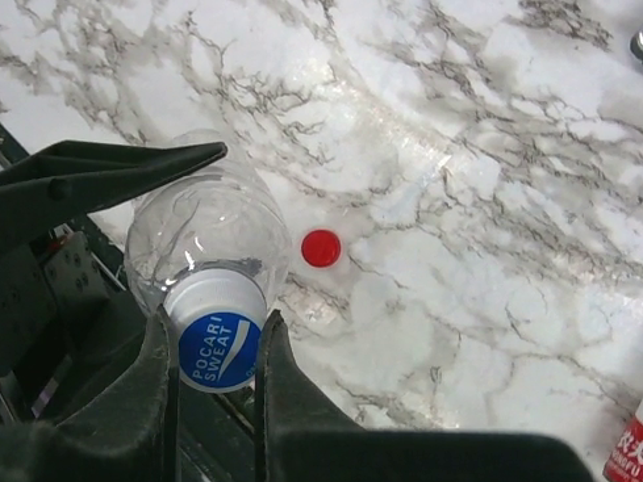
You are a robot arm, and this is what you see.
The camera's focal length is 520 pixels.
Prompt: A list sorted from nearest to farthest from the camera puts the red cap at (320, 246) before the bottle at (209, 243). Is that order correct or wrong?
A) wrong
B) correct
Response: A) wrong

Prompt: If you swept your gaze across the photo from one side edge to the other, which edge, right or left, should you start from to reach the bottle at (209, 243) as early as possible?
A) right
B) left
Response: B) left

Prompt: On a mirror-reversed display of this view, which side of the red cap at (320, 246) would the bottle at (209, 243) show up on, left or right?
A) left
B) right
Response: B) right

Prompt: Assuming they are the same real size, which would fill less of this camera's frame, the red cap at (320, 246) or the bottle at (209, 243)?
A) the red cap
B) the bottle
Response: A) the red cap

